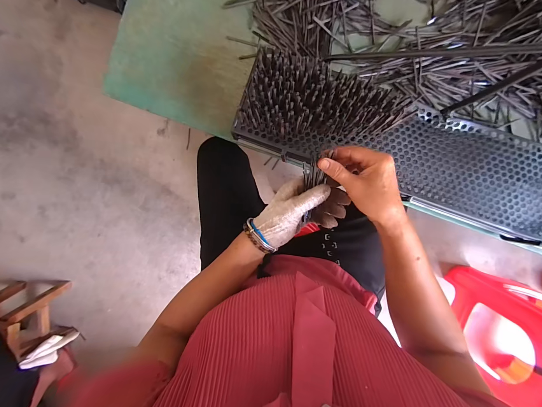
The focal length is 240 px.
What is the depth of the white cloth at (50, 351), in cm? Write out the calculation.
Edge pixels: (25, 369), (75, 329)
True size ≈ 27.9 cm
Apparent size = √((75 - 25)² + (369 - 329)²) = 64 px
Distance = focal length × true size / apparent size = 240 × 27.9 / 64 = 104.6 cm
